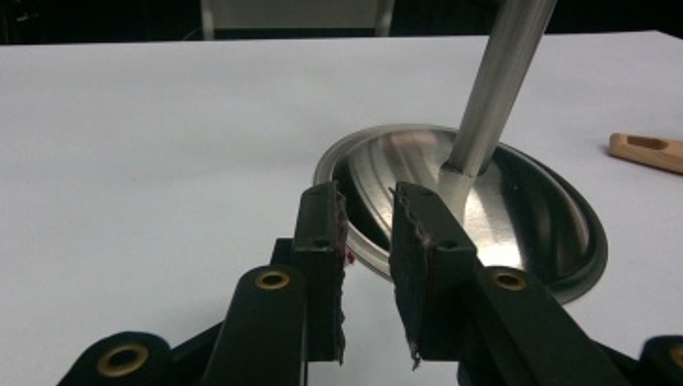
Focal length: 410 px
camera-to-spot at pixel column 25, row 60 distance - 28.9cm
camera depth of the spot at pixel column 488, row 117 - 18.3cm
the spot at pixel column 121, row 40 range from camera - 149.6cm
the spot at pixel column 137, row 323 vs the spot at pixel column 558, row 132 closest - The spot at pixel column 137, row 323
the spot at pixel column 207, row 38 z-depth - 151.1cm
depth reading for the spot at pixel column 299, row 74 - 32.4cm
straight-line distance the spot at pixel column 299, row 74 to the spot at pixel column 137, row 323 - 23.6cm
